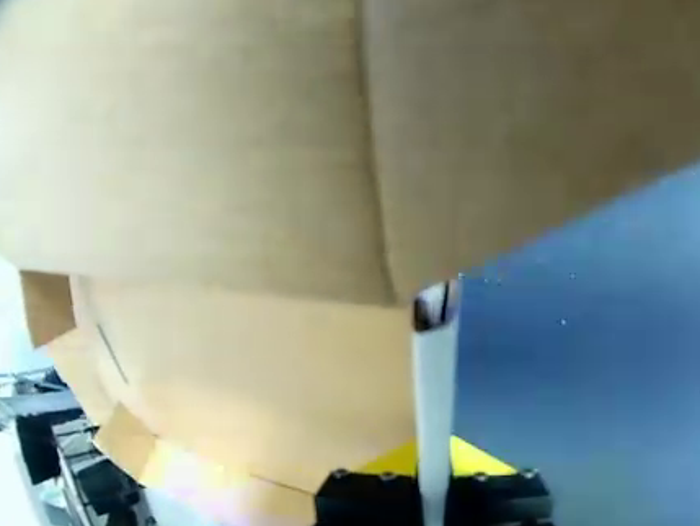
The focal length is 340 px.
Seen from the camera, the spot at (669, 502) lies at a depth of 91 millimeters.
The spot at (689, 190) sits 119 millimeters from the camera.
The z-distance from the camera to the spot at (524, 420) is 150 millimeters.
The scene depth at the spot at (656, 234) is 128 millimeters.
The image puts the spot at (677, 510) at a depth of 85 millimeters.
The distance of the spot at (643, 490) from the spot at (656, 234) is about 149 millimeters.
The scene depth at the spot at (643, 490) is 103 millimeters.
